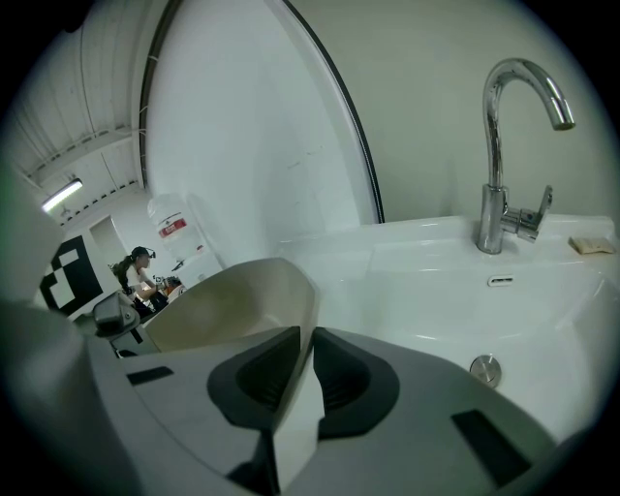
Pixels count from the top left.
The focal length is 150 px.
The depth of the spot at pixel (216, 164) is 0.48 m.
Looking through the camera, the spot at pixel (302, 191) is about 0.36 m away.
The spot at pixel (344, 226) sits 0.35 m from the camera.
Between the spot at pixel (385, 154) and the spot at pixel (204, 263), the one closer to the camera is the spot at pixel (385, 154).
